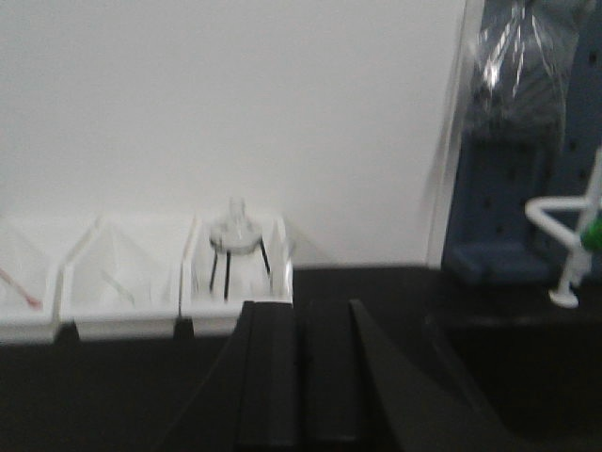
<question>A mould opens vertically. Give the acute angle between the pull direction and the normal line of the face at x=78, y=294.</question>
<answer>78°</answer>
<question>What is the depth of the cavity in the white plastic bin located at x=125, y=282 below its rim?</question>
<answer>87 mm</answer>
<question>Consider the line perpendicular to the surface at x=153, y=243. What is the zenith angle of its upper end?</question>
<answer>81°</answer>
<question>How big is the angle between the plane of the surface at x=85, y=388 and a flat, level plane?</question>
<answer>0°</answer>
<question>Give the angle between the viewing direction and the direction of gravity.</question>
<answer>66°</answer>
